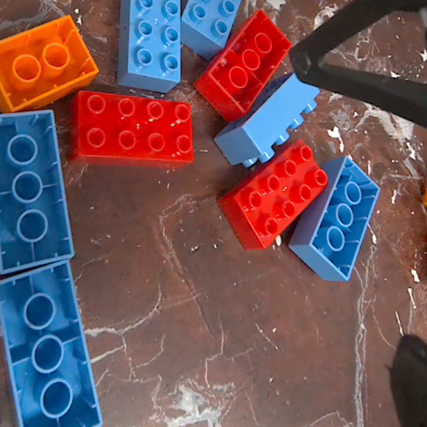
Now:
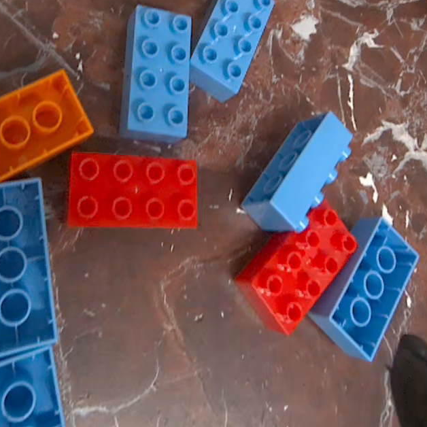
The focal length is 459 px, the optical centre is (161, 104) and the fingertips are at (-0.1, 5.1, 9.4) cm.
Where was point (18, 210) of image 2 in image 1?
[32, 138]
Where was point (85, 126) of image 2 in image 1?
[91, 67]
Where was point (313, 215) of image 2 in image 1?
[289, 151]
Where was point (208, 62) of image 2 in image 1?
[197, 19]
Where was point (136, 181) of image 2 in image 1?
[138, 117]
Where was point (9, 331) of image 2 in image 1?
[27, 247]
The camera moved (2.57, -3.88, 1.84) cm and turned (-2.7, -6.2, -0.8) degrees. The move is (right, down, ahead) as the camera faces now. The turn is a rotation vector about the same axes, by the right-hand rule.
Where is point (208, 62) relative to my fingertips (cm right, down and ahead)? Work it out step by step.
In image 1: (197, 19)
Lens distortion: small
Without the rotation = (197, 19) rotated by (2.7, 6.2, 0.8) degrees = (250, -4)
Parallax in y = -4 - 62 = -66 px
Pixels from centre = -4 - 104 = -108 px
Depth = (focal length × move down - pixels from centre × move ahead) / parallax = (459 × (-3.88) - (-108) × 1.84) / (-66) = (-1780.92 - (-198.72)) / (-66) = -1582.2 / (-66) = 24.0 cm
Right of the camera ≈ 2.4 cm
Down from the camera ≈ -2.0 cm
Offset = (right, down, depth) - fingertips = (2.4, -2.0, 24.0) - (-0.1, 5.1, 9.4) = (2.5, -7.1, 14.6) cm
Between the fingers? no
